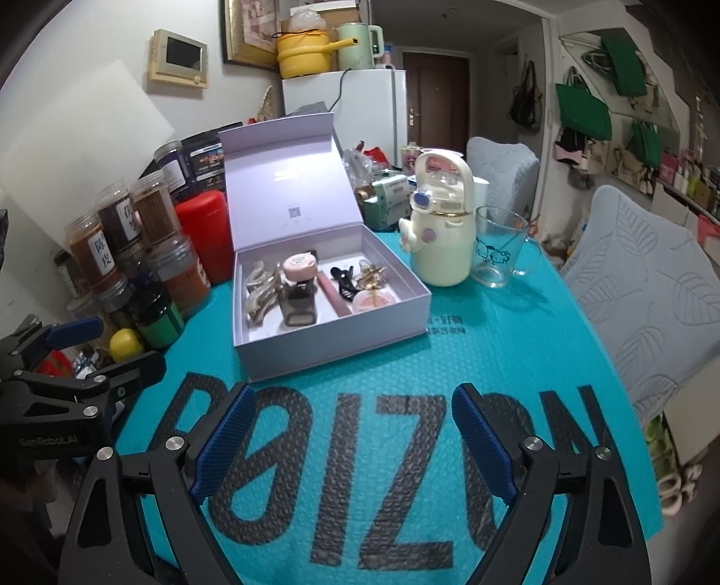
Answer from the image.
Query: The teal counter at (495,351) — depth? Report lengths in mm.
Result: about 303 mm
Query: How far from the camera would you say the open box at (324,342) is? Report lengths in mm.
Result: about 290 mm
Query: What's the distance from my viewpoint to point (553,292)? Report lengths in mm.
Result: about 379 mm
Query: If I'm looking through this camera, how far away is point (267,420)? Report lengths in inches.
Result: about 10.0 in
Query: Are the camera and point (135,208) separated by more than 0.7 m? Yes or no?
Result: no
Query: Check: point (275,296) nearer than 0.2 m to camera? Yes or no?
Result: no
